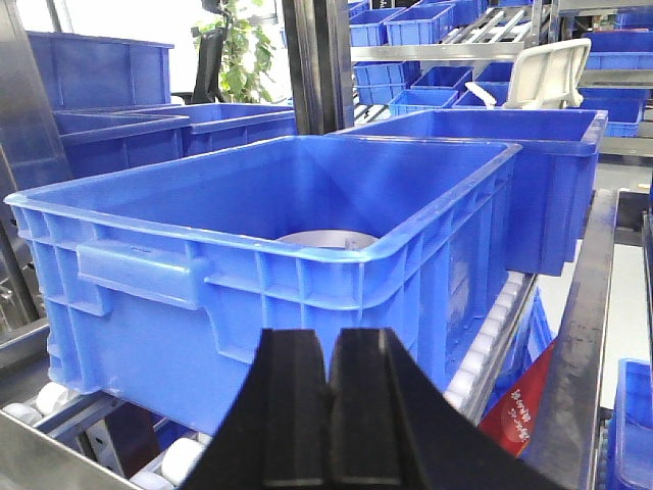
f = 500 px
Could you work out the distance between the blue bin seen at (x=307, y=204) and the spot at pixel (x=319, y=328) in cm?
Going straight from the blue bin seen at (x=307, y=204) to the spot at pixel (x=319, y=328) covers 46.3 centimetres.

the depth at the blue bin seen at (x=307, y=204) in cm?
The distance between the lens and the blue bin seen at (x=307, y=204) is 73.4 centimetres.

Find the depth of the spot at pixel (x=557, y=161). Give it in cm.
The distance between the lens and the spot at pixel (x=557, y=161) is 58.7 centimetres.

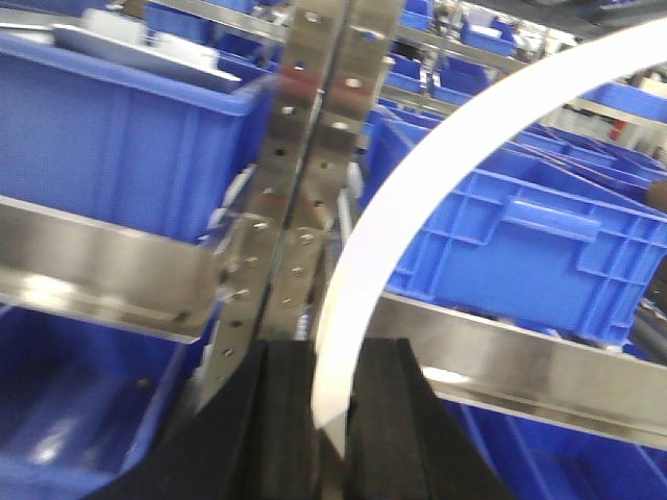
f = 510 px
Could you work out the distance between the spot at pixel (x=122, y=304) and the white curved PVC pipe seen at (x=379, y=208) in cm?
Going straight from the spot at pixel (x=122, y=304) to the white curved PVC pipe seen at (x=379, y=208) covers 47.3 centimetres.

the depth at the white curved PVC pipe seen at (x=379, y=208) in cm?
The distance between the lens and the white curved PVC pipe seen at (x=379, y=208) is 9.8 centimetres.

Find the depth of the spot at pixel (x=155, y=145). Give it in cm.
The distance between the lens and the spot at pixel (x=155, y=145) is 49.1 centimetres.

